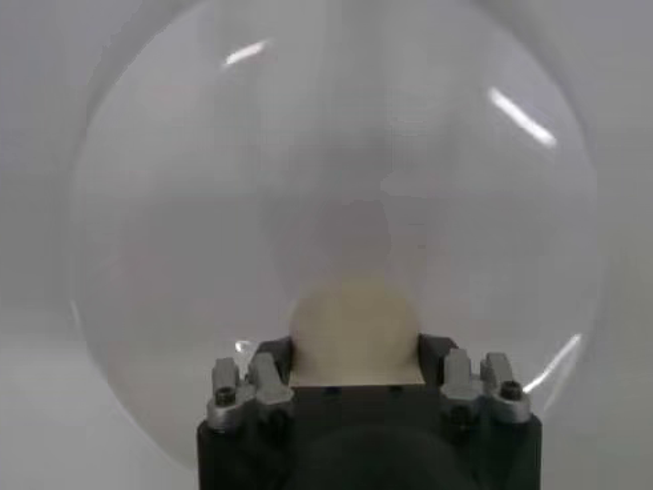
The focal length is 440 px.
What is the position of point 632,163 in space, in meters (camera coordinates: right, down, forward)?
(0.210, -0.056, 0.290)

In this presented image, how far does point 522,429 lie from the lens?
146mm

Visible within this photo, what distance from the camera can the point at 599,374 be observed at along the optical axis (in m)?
0.283

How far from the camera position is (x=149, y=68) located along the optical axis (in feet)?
0.839

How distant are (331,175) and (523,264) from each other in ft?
0.450

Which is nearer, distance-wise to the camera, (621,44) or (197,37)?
(197,37)

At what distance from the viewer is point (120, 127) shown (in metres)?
0.256

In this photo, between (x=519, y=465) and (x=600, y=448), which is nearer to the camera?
(x=519, y=465)

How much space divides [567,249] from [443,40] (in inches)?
6.15

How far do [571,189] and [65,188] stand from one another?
320 mm

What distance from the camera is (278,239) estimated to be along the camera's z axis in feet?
0.902

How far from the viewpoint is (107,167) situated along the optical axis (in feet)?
0.840

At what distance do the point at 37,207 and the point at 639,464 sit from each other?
424 mm

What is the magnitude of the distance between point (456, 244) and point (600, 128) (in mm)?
130

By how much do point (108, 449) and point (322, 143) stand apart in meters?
0.229

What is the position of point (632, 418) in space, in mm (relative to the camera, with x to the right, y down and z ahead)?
(207, 117, 283)

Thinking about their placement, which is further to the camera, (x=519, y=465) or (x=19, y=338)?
(x=19, y=338)

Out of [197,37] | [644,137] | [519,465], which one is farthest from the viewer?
[644,137]

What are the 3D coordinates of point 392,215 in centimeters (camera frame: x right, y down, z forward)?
(4.3, -1.9, 27.8)

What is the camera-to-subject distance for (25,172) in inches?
10.78

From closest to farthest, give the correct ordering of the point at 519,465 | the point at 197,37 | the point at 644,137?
the point at 519,465
the point at 197,37
the point at 644,137

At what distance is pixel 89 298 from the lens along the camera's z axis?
0.260 metres

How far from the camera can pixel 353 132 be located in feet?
0.909
